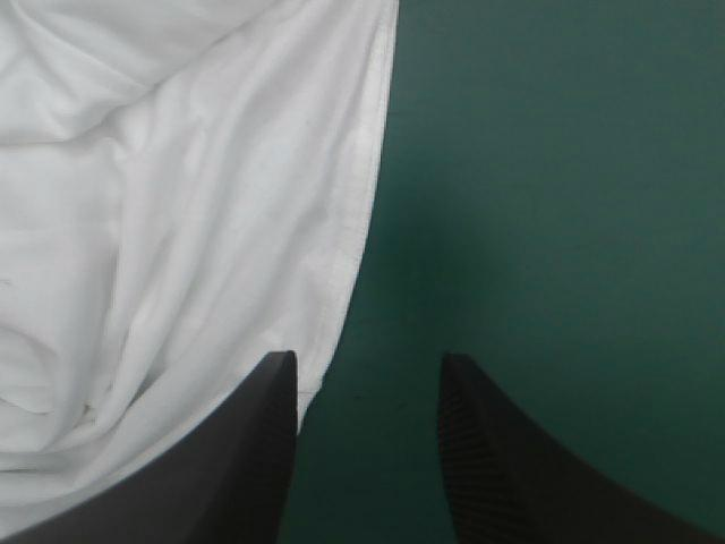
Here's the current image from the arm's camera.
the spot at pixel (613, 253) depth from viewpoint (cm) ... 23.3
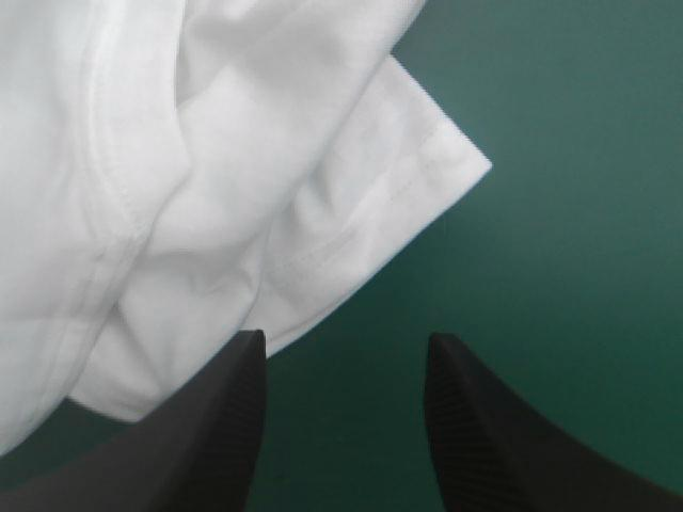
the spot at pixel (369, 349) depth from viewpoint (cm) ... 17.8
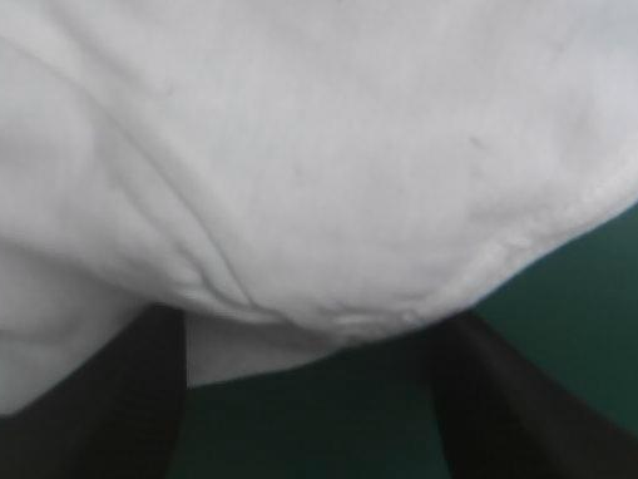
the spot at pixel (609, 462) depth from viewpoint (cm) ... 7.4
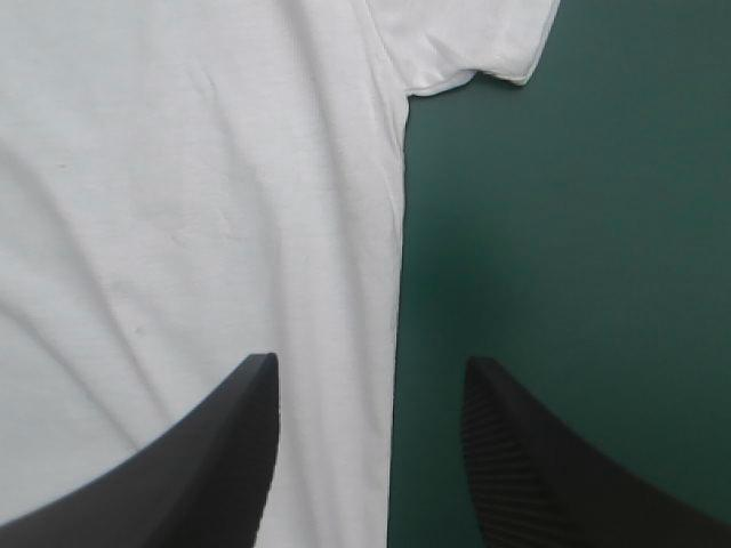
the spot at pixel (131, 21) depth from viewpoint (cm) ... 29.0
